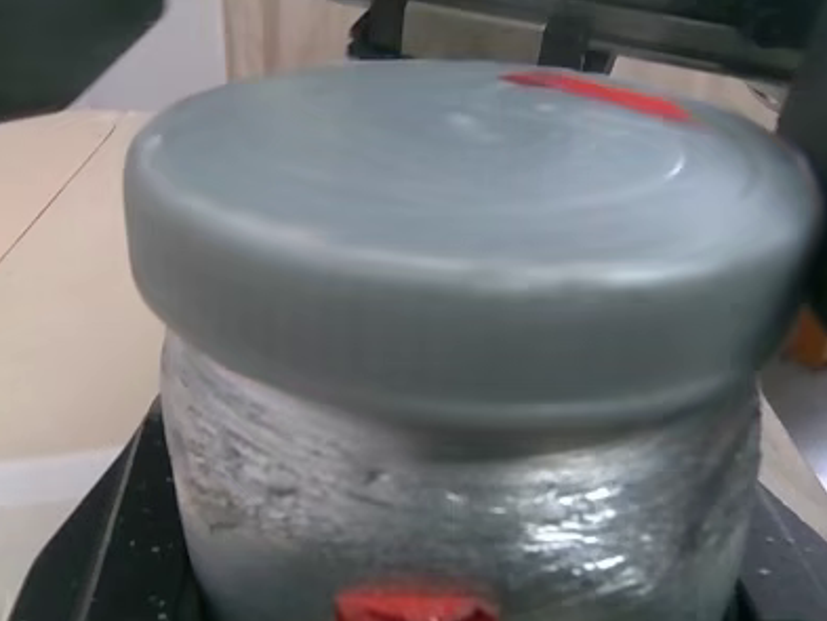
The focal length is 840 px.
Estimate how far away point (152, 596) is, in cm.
6.1
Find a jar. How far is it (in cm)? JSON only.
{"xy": [474, 304], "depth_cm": 5.0}
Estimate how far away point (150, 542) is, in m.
0.065
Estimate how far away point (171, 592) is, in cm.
6.1
